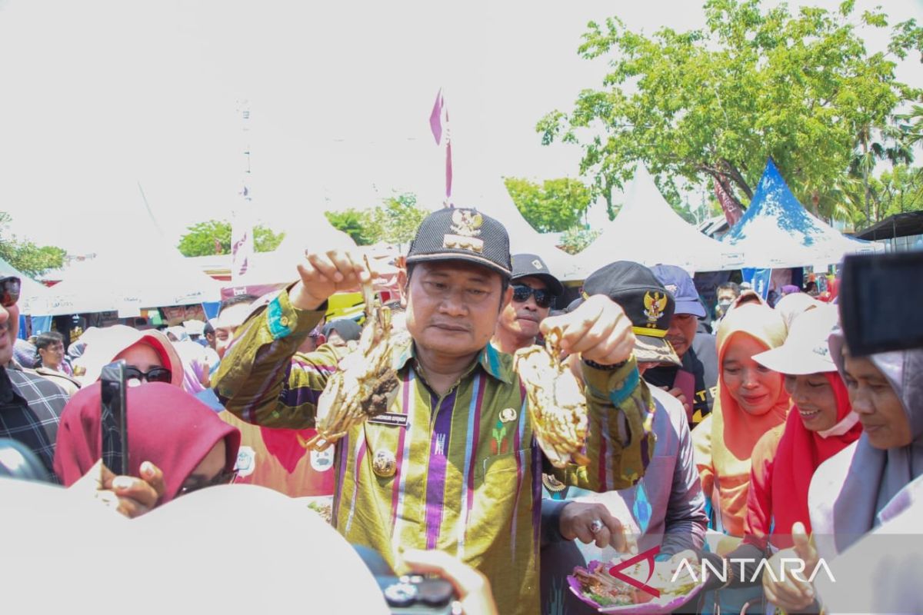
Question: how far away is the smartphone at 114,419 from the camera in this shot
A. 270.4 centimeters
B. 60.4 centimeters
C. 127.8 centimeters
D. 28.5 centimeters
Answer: C. 127.8 centimeters

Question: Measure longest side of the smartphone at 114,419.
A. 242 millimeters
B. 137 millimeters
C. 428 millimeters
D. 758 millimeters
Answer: B. 137 millimeters

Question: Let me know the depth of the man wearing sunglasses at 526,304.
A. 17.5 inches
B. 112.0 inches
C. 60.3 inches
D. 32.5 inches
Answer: B. 112.0 inches

